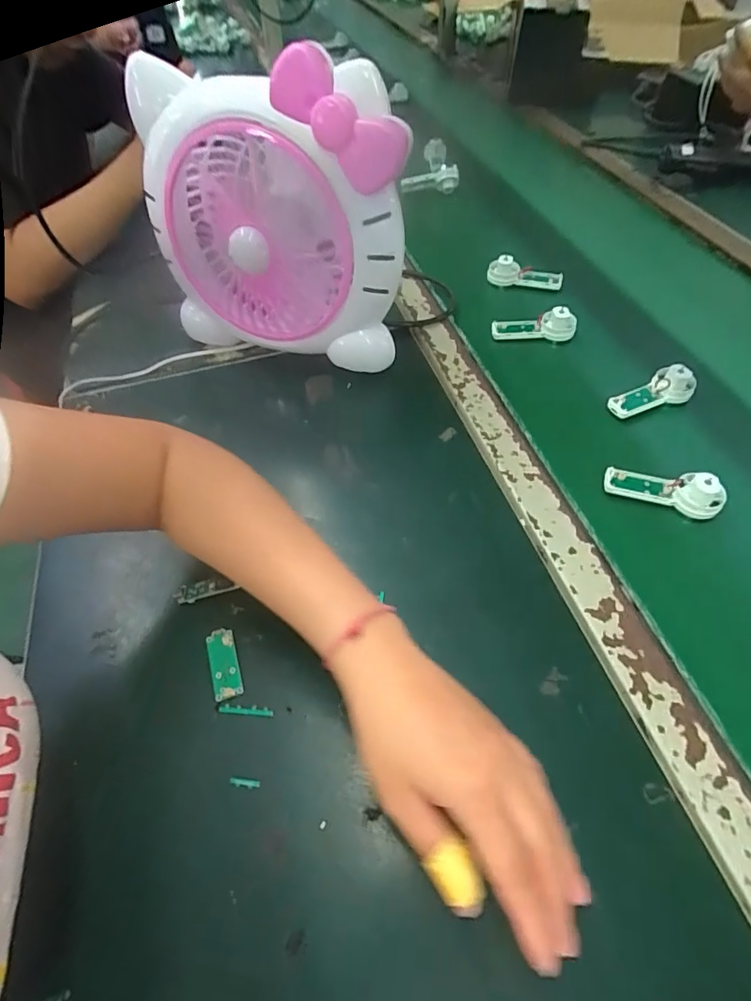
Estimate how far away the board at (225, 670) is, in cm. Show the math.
Edges: (217, 629), (230, 700)
True size ≈ 5.2 cm
Size in pixels = √((230 − 217)² + (700 − 629)²) = 72 px
Focal length ≈ 500 px
Distance from the camera = focal length × true size ÷ size in pixels = 500 × 5.2 ÷ 72 = 36.1 cm
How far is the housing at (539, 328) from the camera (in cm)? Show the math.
Edges: (491, 324), (577, 324)
True size ≈ 9.9 cm
Size in pixels = 577 − 491 = 86 px
Distance from the camera = focal length × true size ÷ size in pixels = 500 × 9.9 ÷ 86 = 57.6 cm
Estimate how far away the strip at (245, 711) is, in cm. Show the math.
Edges: (218, 707), (274, 713)
True size ≈ 3.8 cm
Size in pixels = √((274 − 218)² + (713 − 707)²) = 56 px
Distance from the camera = focal length × true size ÷ size in pixels = 500 × 3.8 ÷ 56 = 33.9 cm
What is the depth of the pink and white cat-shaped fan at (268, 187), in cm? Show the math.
Edges: (301, 41), (301, 354)
True size ≈ 30.6 cm
Size in pixels = 354 − 41 = 313 px
Distance from the camera = focal length × true size ÷ size in pixels = 500 × 30.6 ÷ 313 = 48.9 cm
